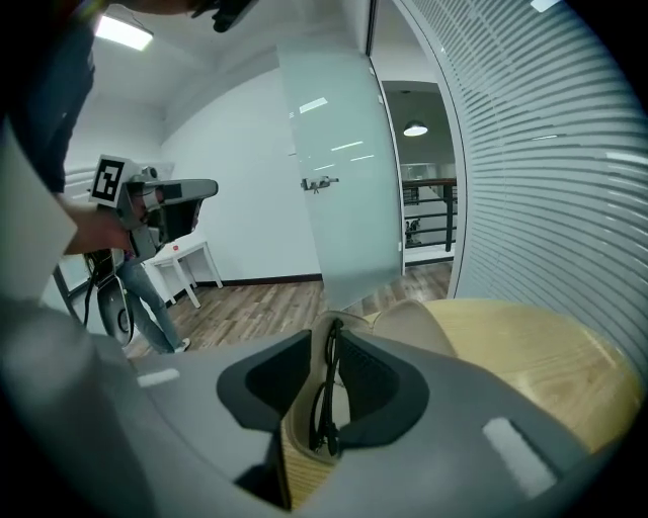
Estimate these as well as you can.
Query: Pixel column 401, row 228 is it farther from camera than pixel column 444, row 258? Write 1 for yes and 0 for no.
Result: 0
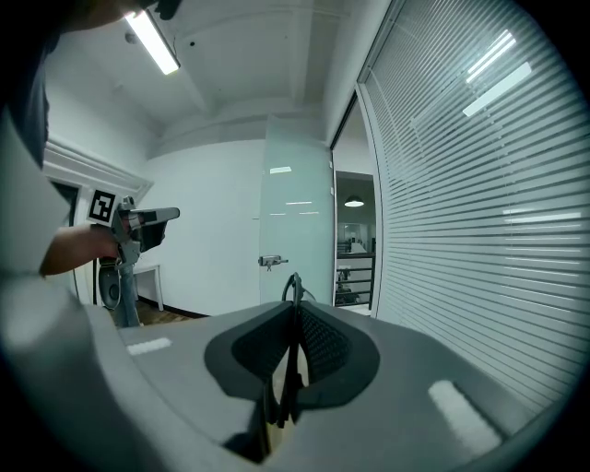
Query: Pixel column 237, row 306 is it farther from camera than pixel column 346, row 282? Write 1 for yes and 0 for no.
Result: 0
